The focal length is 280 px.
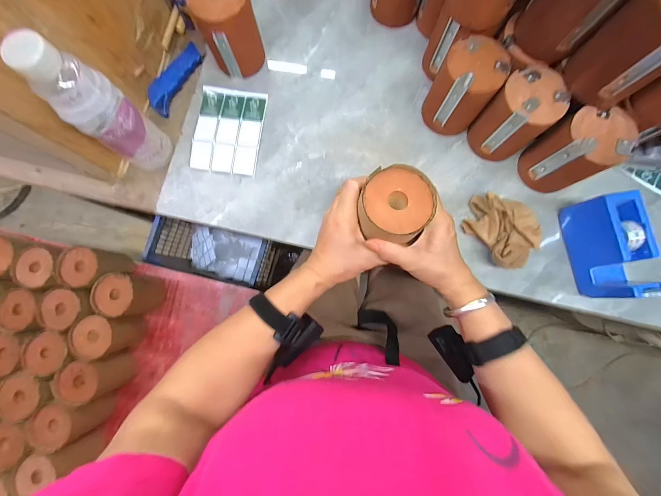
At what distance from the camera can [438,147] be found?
441mm

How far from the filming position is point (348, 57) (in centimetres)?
45.7

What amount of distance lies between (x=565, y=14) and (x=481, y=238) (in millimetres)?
258

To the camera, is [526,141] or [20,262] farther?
[20,262]

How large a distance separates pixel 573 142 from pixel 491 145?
0.304 ft

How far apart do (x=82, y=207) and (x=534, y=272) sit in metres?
1.556

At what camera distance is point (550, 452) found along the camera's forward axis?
0.267 metres

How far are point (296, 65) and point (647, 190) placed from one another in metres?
0.574

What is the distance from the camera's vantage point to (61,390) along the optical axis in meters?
0.541

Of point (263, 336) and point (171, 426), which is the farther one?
point (263, 336)

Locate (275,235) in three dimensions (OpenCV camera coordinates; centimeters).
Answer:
(-8.1, -1.9, 41.9)

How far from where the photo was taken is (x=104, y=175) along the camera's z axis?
429mm

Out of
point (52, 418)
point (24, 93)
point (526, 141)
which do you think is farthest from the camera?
point (52, 418)

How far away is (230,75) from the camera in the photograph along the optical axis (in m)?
0.449

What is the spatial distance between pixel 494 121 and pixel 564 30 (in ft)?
0.343

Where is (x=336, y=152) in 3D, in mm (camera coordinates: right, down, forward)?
(9, -148, 440)

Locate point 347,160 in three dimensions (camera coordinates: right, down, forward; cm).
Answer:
(2.7, -13.5, 43.7)

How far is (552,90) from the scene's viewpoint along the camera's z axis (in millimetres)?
341

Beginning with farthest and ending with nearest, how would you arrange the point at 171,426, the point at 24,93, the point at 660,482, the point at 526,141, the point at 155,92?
the point at 660,482
the point at 155,92
the point at 526,141
the point at 24,93
the point at 171,426

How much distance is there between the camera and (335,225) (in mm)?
343

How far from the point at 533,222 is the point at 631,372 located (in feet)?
4.041

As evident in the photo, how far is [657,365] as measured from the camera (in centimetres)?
101.3

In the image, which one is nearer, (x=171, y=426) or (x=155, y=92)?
(x=171, y=426)
